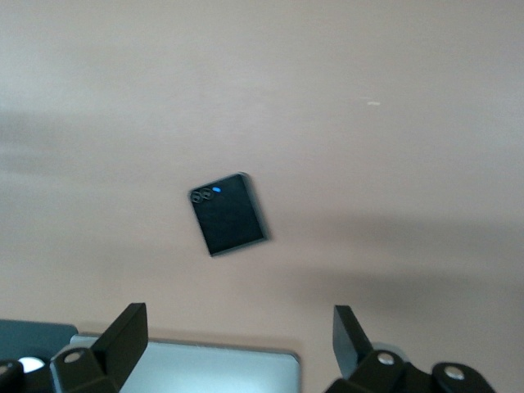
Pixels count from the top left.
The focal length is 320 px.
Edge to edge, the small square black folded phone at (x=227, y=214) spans 2.9 inches.
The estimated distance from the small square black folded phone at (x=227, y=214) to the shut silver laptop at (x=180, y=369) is 8.2 inches.
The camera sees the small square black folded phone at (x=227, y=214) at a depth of 14.3 inches.
